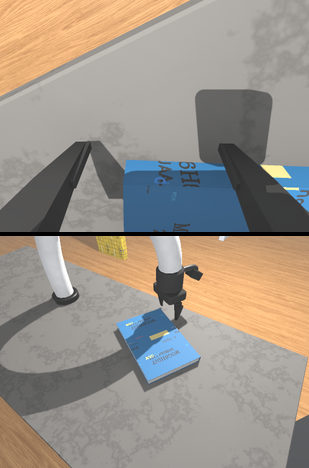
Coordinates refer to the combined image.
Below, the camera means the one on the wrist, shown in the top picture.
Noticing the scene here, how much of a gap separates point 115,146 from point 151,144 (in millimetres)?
23

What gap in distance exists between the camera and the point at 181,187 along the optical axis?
12.3cm

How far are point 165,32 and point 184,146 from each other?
0.235 ft

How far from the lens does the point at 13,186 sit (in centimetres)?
14.9

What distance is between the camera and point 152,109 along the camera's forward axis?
11.7 centimetres

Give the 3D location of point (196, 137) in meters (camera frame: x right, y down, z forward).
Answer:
(0.027, 0.014, 0.129)

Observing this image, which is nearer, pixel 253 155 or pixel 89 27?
pixel 253 155

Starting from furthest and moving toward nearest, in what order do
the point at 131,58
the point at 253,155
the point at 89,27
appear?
the point at 89,27
the point at 253,155
the point at 131,58

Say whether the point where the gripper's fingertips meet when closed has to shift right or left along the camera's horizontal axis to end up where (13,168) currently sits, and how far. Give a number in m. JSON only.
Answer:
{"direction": "left", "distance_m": 0.098}

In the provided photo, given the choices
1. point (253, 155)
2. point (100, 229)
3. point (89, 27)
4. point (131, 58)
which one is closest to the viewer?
point (131, 58)

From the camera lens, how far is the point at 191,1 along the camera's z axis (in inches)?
4.21

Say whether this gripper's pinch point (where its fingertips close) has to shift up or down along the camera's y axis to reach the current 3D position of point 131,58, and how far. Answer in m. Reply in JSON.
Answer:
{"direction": "up", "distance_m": 0.046}

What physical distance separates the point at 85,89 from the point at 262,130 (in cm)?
10.9

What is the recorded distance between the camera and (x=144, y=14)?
29.85 inches

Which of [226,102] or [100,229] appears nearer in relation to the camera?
[226,102]

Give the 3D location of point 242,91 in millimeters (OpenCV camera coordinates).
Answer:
(49, -14, 112)

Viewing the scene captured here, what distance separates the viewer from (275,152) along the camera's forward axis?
0.448ft

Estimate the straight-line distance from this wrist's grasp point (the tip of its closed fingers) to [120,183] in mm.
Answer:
51

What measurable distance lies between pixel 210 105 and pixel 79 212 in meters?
0.137

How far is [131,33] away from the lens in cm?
10.6

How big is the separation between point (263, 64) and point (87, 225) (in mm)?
184

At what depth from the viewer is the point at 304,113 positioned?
4.76 inches

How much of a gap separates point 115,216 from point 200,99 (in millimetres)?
126

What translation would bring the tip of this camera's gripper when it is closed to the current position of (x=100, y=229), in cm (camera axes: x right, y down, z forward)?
(-4.9, 8.4, 6.1)

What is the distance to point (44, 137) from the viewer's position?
0.126 m

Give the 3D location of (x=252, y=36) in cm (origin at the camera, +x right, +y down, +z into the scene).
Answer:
(4.7, -3.8, 9.7)

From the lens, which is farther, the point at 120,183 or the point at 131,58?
the point at 120,183
